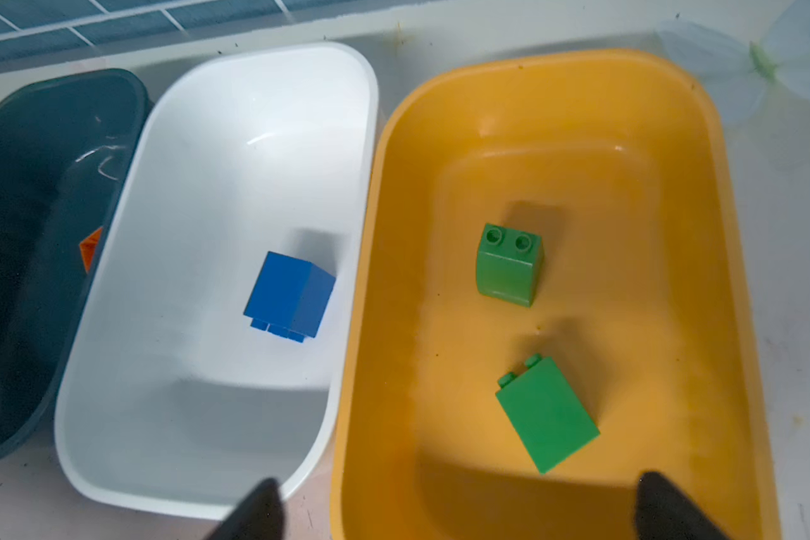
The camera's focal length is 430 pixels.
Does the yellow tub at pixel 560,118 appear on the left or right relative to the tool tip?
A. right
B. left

A

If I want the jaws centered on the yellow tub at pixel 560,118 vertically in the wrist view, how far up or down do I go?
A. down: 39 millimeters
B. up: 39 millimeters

B

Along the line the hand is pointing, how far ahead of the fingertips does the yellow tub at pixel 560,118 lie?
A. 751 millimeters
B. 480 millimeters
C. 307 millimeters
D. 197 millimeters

D

